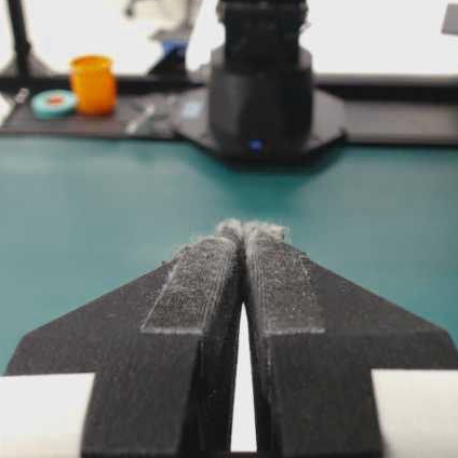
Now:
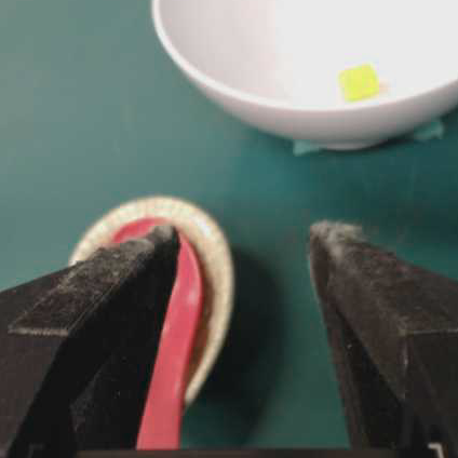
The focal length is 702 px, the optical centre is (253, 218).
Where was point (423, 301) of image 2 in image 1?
on the gripper
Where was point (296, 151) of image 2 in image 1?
out of view
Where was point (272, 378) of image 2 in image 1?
out of view
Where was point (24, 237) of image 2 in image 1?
out of view
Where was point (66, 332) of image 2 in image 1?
on the gripper
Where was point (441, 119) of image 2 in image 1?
out of view
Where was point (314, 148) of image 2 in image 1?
out of view
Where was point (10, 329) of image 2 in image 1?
on the gripper
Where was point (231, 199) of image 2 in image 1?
out of view
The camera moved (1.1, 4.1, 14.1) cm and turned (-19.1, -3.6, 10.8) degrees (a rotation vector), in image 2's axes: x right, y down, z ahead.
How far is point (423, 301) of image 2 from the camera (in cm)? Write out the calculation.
Match in image 1: it moves with the camera, so can't triangulate
Estimated depth ≈ 10.1 cm
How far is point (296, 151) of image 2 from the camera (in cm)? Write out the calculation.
Match in image 1: out of view, so can't triangulate
Estimated depth ≈ 31.6 cm
